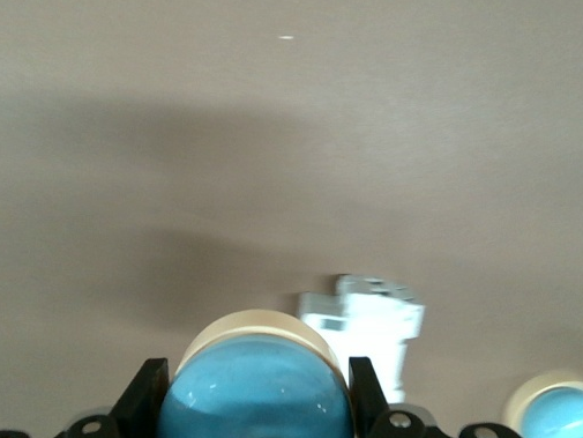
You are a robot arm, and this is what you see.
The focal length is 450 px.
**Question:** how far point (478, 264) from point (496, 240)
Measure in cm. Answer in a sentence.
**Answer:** As the crow flies, point (478, 264) to point (496, 240) is 1.9 cm.

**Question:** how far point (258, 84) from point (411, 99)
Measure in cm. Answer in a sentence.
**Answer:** As the crow flies, point (258, 84) to point (411, 99) is 9.3 cm.

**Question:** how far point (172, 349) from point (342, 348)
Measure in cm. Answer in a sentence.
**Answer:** As the crow flies, point (172, 349) to point (342, 348) is 11.6 cm.

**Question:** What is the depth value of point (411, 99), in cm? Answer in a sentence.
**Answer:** Looking through the camera, point (411, 99) is about 26.9 cm away.

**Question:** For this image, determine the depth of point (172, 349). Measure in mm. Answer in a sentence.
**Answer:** Relative to the camera, point (172, 349) sits at a depth of 299 mm.

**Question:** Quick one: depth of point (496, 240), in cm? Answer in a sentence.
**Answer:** Point (496, 240) appears at a camera distance of 28.8 cm.

